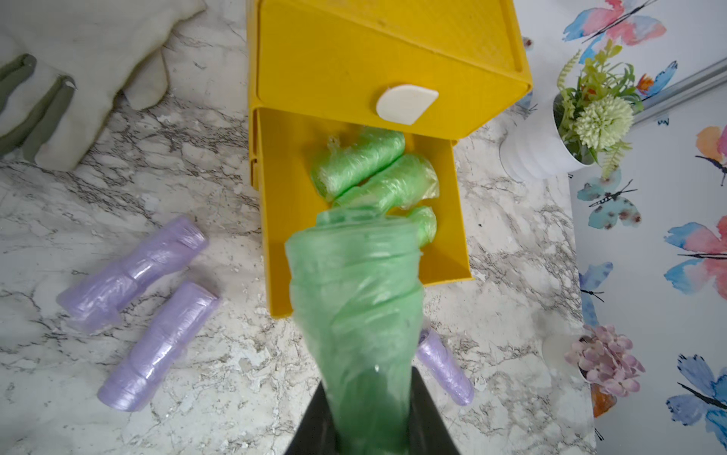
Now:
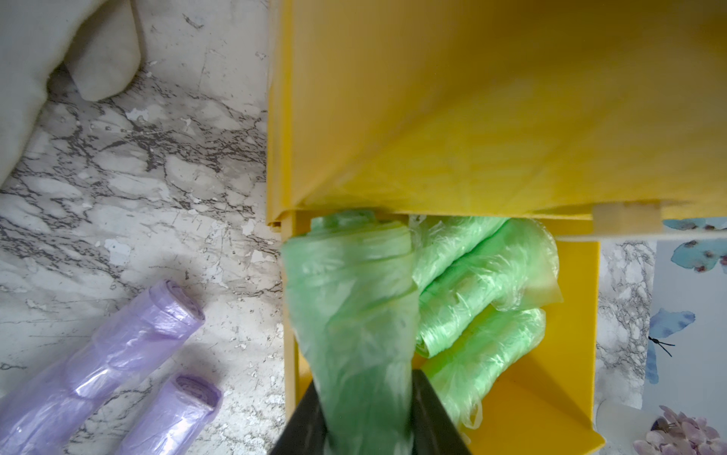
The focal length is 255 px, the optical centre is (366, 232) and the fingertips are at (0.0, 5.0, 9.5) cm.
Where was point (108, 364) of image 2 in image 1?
[150, 257]
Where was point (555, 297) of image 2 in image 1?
[433, 193]
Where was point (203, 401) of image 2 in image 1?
[210, 294]
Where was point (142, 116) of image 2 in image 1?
[167, 119]
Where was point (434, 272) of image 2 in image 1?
[352, 179]
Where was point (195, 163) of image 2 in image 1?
[201, 147]
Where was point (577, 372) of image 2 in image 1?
[456, 244]
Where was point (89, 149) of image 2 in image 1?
[134, 139]
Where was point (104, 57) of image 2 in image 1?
[146, 84]
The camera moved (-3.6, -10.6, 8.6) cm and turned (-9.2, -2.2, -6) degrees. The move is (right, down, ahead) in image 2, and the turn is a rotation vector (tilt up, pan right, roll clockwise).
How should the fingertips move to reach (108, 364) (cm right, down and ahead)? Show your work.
Same point in image 1: (150, 257)
Lens distortion: small
Without the rotation = (150, 257) rotated by (9.2, 2.2, 6) degrees = (166, 194)
Shift in y = 194 - 364 = -170 px
Pixels from centre = 194 - 232 = -38 px
Depth = (focal length · move down - pixels from centre · move ahead) / shift = (255 · (-10.6) - (-38) · 8.6) / (-170) = (-2703 - (-326.8)) / (-170) = -2376.2 / (-170) = 14.0 cm
Right of the camera ≈ -14.3 cm
Down from the camera ≈ 6.7 cm
Offset = (right, down, depth) - fingertips = (-14.3, 6.7, 14.0) - (0.0, 5.0, 9.5) = (-14.3, 1.7, 4.5) cm
Would closing now pinch that exact spot? no
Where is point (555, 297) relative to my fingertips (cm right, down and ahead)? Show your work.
Same point in image 1: (433, 193)
Lens distortion: small
Without the rotation = (433, 193) rotated by (9.2, 2.2, 6) degrees = (452, 157)
Shift in y = 157 - 297 = -140 px
Pixels from centre = 157 - 232 = -75 px
Depth = (focal length · move down - pixels from centre · move ahead) / shift = (255 · (-10.6) - (-75) · 8.6) / (-140) = (-2703 - (-645)) / (-140) = -2058 / (-140) = 14.7 cm
Right of the camera ≈ 10.9 cm
Down from the camera ≈ 3.5 cm
Offset = (right, down, depth) - fingertips = (10.9, 3.5, 14.7) - (0.0, 5.0, 9.5) = (10.9, -1.5, 5.2) cm
Would closing now pinch that exact spot? no
